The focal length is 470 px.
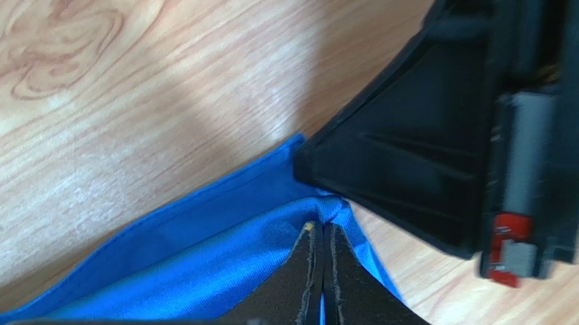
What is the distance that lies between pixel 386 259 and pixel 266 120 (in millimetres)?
84

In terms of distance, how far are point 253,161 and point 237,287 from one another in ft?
0.16

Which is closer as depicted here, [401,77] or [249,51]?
[401,77]

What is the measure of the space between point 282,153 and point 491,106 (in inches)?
3.76

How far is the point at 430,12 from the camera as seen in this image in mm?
122

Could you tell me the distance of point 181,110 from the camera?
183 millimetres

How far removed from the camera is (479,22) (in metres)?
0.12

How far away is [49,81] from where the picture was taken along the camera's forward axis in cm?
17.3

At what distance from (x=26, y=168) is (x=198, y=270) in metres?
0.07

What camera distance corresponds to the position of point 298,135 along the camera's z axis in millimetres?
192

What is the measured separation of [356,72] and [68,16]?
0.349 feet

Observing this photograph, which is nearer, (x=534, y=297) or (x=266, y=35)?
(x=266, y=35)

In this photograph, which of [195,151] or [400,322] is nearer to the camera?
[400,322]

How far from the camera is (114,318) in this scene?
6.90 inches

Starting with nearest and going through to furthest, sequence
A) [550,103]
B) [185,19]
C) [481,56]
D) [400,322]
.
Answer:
[400,322], [550,103], [481,56], [185,19]

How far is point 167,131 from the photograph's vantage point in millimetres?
183

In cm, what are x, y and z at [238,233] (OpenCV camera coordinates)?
(-2.0, 2.8, 18.7)

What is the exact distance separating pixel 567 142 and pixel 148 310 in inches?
5.88

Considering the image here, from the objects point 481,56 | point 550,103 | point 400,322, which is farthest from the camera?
point 481,56

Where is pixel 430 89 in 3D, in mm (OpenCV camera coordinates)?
(42, -21, 137)

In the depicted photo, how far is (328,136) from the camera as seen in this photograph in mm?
168

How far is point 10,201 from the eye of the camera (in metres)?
0.18

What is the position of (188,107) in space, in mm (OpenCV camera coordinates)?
(-38, -21, 183)
